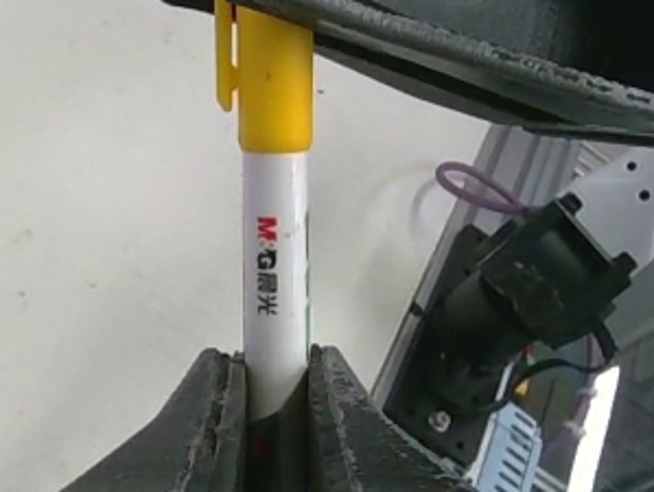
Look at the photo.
depth offset the spot at pixel column 200, row 160 relative to the spot at pixel column 582, row 106	462 millimetres
dist the spot at pixel column 635, row 464 to the spot at pixel column 582, row 106	591 millimetres
the spot at pixel column 410, row 9 distance from lens	129 millimetres
